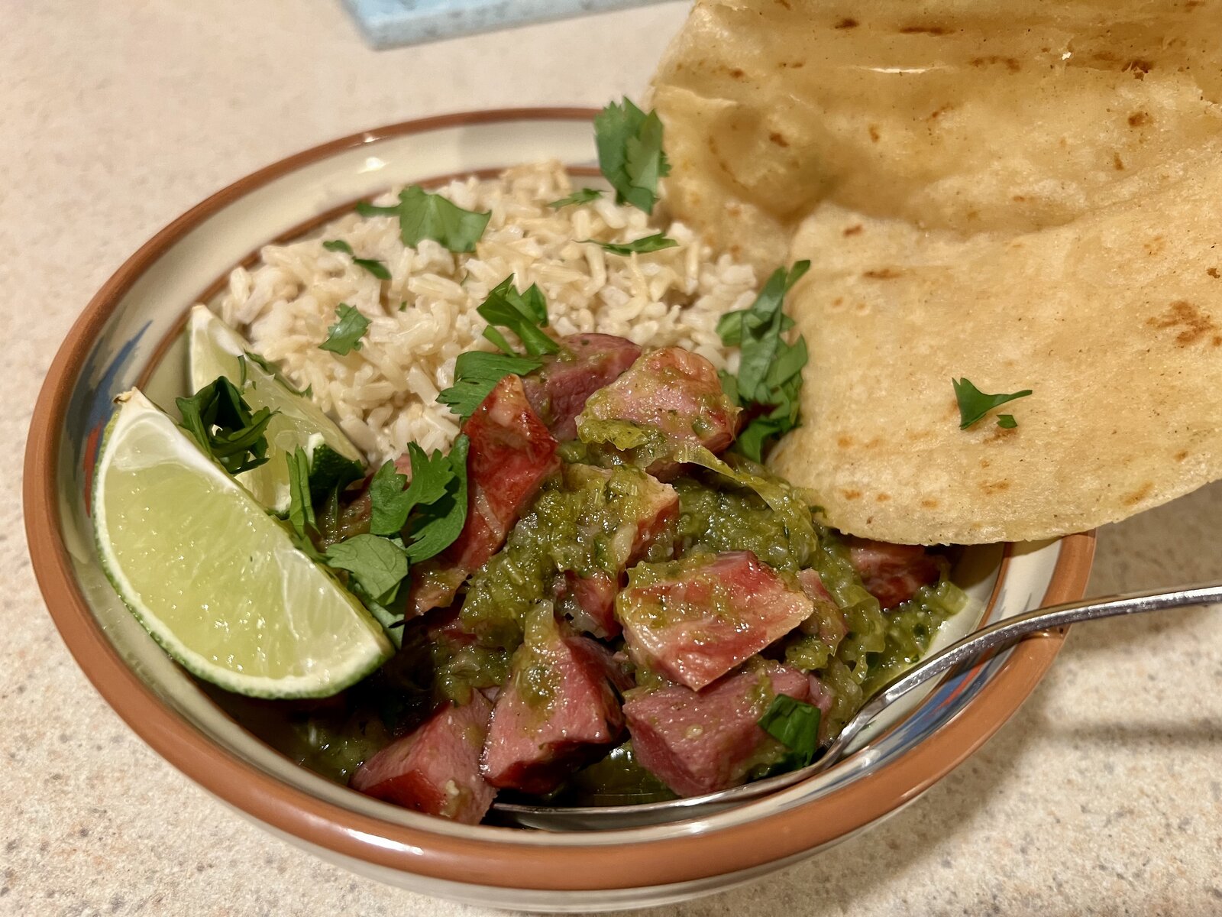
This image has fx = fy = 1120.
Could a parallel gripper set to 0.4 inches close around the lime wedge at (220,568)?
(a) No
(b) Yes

a

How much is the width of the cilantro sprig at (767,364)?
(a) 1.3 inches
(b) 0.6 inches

b

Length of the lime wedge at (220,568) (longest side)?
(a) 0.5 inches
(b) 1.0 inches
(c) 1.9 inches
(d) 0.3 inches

c

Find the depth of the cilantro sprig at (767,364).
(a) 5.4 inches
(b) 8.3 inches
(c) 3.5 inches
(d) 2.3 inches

b

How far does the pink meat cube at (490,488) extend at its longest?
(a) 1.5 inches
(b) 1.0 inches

a

